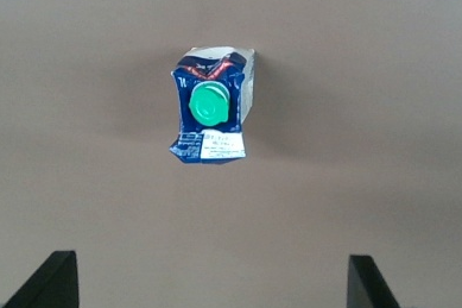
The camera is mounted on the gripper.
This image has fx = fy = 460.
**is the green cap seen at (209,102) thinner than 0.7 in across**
No.

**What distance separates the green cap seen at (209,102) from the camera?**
The green cap seen at (209,102) sits about 35.9 cm away.

